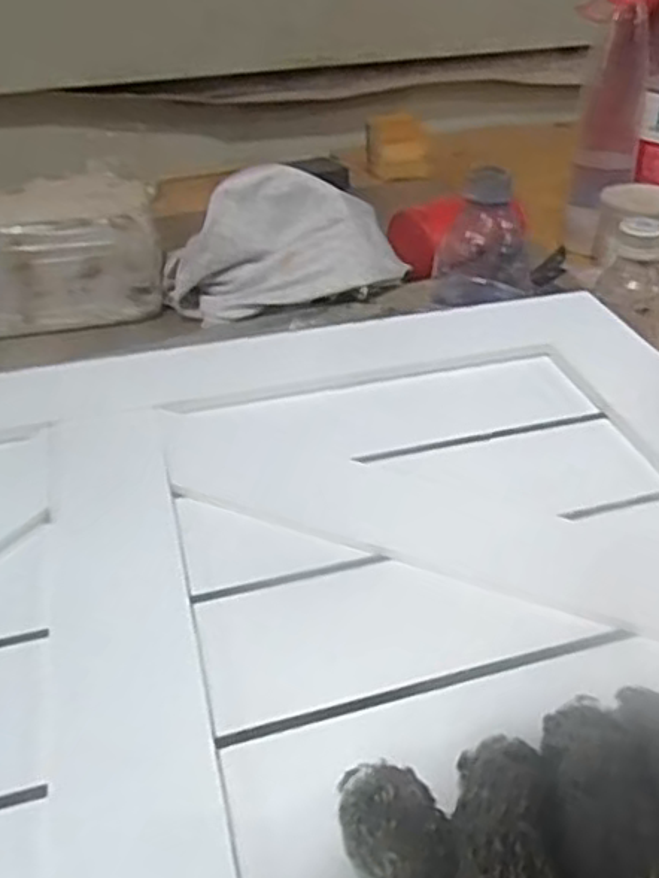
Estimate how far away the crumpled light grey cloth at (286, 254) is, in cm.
73.7
